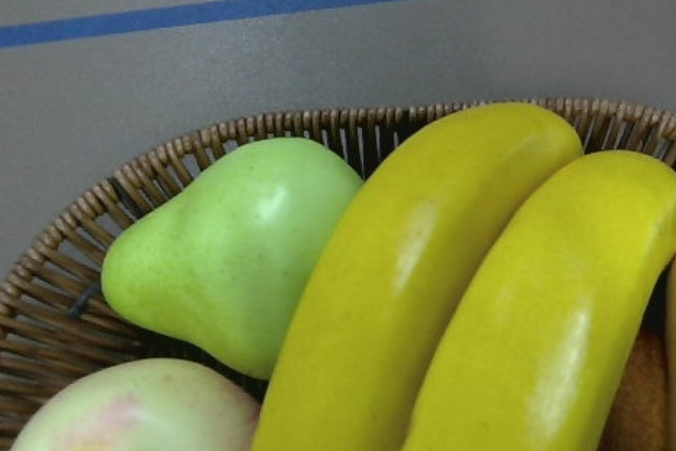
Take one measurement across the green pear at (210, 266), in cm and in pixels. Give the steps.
Physical size ≈ 6.6 cm
Edges: (177, 337), (271, 139)
Size in the image = √((271 − 177)² + (337 − 139)²) = 219 px
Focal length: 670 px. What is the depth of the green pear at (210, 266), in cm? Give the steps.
Distance from the camera = focal length × physical size ÷ size in the image = 670 × 6.6 ÷ 219 = 20.2 cm
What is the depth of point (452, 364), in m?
0.145
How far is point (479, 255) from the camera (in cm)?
16.2
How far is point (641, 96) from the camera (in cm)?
28.7
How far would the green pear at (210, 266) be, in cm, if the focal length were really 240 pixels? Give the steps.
Distance from the camera = focal length × physical size ÷ size in the image = 240 × 6.6 ÷ 219 = 7.2 cm
